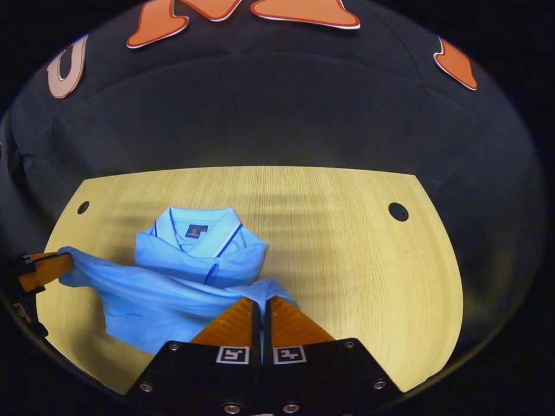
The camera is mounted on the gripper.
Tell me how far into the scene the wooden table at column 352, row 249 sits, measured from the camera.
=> 31.2 centimeters
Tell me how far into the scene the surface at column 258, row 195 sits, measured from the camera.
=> 39.7 centimeters
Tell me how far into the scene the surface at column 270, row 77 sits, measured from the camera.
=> 23.7 centimeters
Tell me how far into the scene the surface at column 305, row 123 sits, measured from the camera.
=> 33.1 centimeters
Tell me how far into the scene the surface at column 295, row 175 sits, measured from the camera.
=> 44.4 centimeters
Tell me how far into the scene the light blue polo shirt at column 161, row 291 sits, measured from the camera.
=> 15.6 centimeters
